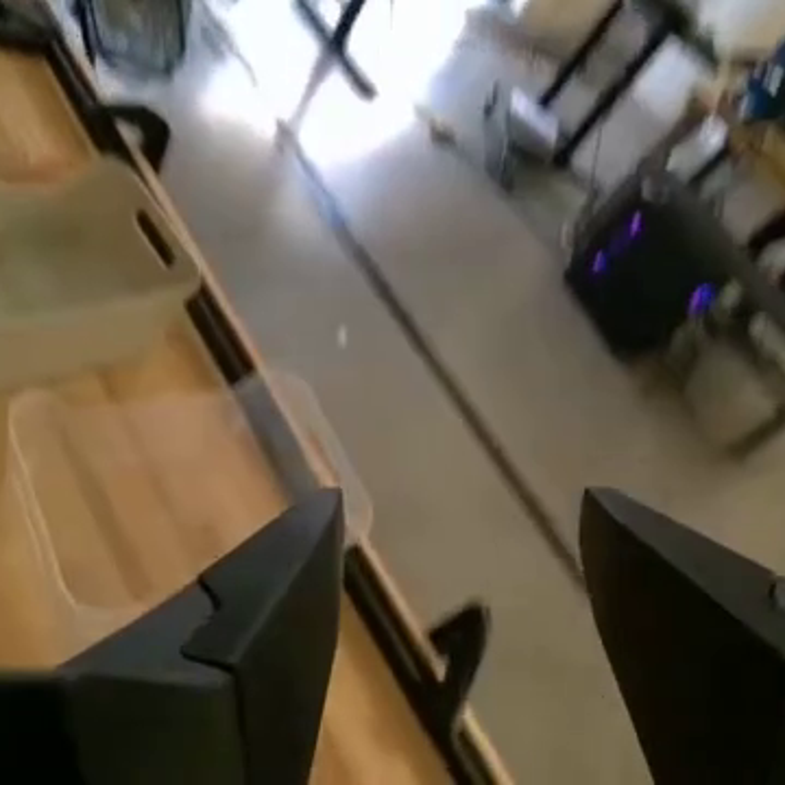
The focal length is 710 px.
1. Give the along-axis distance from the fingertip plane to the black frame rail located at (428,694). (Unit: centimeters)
approx. 27.9 centimeters
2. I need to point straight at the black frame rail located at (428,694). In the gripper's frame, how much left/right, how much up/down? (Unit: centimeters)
right by 0.5 centimeters, down by 30.1 centimeters
